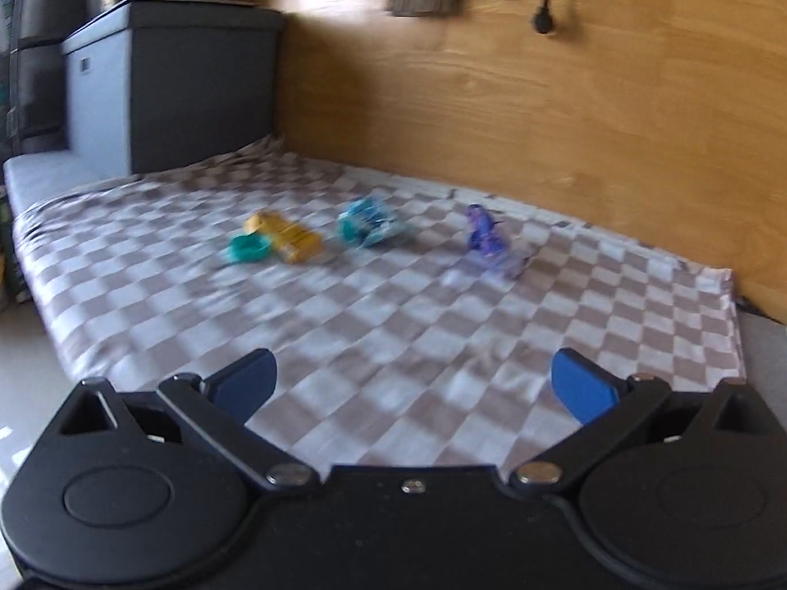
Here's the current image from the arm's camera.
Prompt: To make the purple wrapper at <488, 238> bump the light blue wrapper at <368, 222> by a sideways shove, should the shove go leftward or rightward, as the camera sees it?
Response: leftward

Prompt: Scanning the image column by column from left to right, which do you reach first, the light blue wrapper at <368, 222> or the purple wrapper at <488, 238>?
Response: the light blue wrapper

